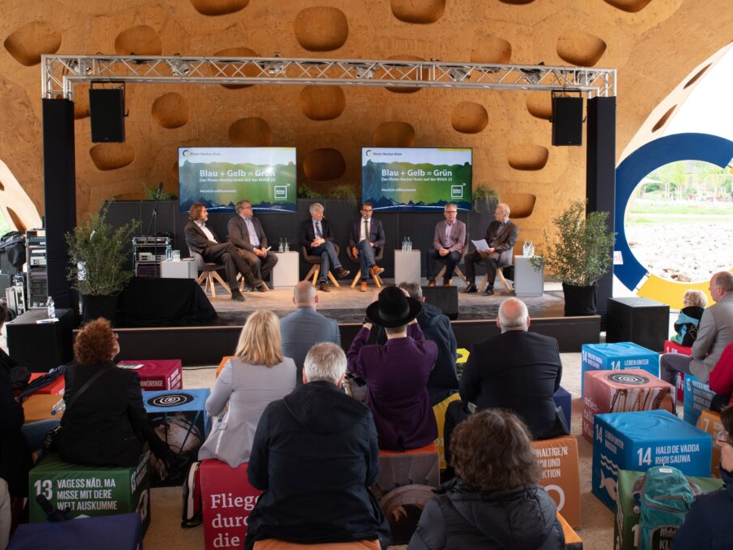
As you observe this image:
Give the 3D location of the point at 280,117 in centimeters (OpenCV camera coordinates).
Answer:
(-144, -263, 1177)

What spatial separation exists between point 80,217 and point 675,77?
10176 mm

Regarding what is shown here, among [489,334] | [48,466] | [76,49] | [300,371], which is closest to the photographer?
[48,466]

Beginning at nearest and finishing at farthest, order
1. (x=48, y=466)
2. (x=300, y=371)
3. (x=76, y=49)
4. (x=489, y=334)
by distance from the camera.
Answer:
(x=48, y=466)
(x=300, y=371)
(x=489, y=334)
(x=76, y=49)

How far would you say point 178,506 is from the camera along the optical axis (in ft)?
13.1

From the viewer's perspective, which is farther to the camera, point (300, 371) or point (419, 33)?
point (419, 33)

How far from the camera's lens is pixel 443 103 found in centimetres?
1191

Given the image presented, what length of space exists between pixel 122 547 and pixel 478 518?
1610mm

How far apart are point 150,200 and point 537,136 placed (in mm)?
6529

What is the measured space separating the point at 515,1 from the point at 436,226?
14.0ft

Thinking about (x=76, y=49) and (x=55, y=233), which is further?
(x=76, y=49)

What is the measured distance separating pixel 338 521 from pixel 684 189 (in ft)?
57.4

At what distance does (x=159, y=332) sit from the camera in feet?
23.3

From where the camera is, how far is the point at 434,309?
4283 millimetres

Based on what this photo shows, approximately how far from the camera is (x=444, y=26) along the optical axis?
11.6 metres

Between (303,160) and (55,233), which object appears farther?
(303,160)

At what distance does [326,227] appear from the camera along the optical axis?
33.7 feet

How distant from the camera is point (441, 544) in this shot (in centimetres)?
208

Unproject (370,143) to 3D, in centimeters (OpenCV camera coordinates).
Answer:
(8, -225, 1205)

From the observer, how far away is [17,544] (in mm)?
2807

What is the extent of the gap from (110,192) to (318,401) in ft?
32.8

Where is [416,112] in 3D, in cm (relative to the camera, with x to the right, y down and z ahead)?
(85, -277, 1191)

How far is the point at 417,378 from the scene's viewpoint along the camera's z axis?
3.56 m
